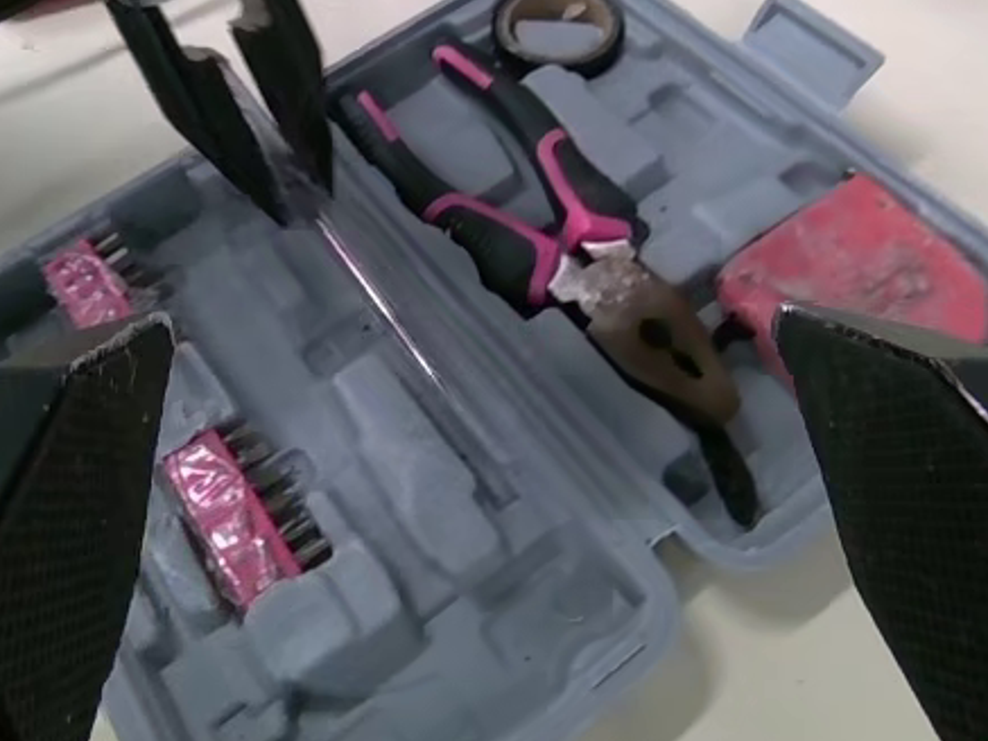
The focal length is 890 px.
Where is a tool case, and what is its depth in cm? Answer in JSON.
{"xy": [482, 471], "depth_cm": 22.5}
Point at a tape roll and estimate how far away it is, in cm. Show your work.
Pixel: (548, 23)
Opposite edges: (493, 23), (621, 32)
Size in the image = sqrt((621 - 493)^2 + (32 - 23)^2) = 128 px
Actual size: about 4.4 cm
Distance from the camera = focal length * actual size / size in the image = 890 * 4.4 / 128 = 30.6 cm
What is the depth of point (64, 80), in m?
0.346
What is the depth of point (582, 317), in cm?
24.3
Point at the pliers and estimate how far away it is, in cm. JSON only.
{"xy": [579, 265], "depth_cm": 25.2}
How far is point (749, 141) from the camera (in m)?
0.269
